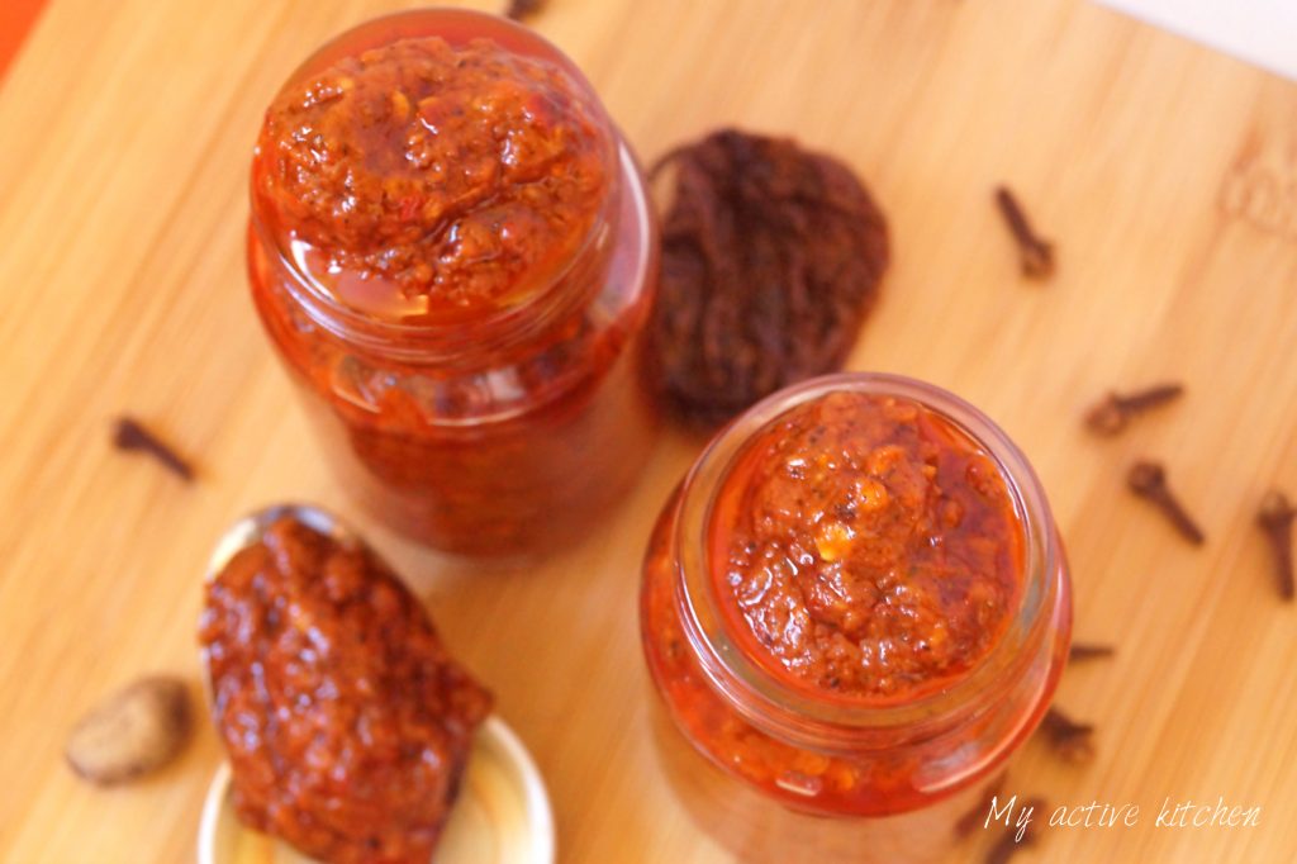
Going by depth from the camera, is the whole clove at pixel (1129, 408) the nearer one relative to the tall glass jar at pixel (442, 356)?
no
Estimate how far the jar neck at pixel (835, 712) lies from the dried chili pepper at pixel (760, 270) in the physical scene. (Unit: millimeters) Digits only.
114
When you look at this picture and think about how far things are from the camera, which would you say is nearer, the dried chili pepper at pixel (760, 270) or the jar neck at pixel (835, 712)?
jar neck
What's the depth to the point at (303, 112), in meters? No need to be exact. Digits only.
0.33
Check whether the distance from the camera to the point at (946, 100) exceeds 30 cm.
yes
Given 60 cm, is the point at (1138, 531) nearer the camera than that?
yes
